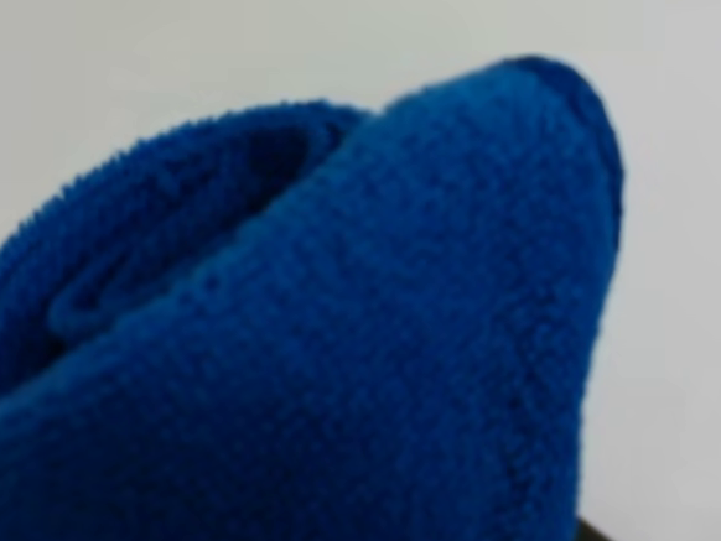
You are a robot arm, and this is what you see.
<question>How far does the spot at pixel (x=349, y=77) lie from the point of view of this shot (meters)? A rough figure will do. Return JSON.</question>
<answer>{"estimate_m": 0.24}</answer>
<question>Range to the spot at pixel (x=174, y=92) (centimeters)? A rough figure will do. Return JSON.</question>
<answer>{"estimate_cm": 22}</answer>
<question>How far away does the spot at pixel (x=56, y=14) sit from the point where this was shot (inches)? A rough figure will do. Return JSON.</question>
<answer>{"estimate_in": 8}</answer>
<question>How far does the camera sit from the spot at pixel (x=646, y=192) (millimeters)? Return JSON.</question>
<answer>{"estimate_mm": 265}</answer>
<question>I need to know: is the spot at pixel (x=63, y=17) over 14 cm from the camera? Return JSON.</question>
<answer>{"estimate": true}</answer>
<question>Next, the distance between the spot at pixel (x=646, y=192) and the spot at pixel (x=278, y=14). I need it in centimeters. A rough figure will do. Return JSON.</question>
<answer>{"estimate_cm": 14}</answer>
